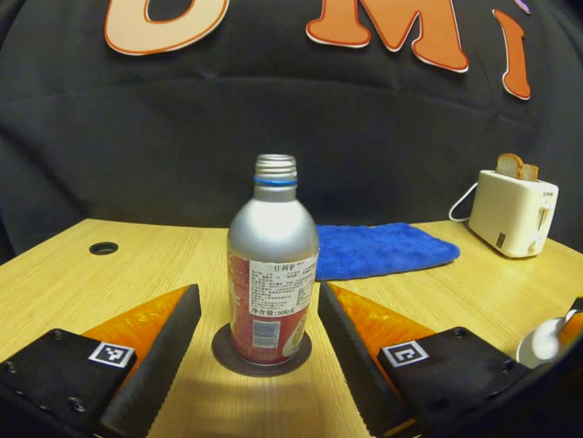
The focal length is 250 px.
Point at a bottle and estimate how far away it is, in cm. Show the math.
Pixel: (273, 230)
Edges: (227, 259), (317, 259)
Apparent size = 317 − 227 = 90 px
Physical size ≈ 5.2 cm
Distance from the camera = focal length × physical size ÷ apparent size = 250 × 5.2 ÷ 90 = 14.4 cm
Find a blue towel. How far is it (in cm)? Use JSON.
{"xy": [390, 248], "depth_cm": 34.7}
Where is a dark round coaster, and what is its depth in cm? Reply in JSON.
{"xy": [227, 358], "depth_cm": 16.6}
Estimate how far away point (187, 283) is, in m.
0.302
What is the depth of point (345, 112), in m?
0.398
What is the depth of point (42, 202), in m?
0.427
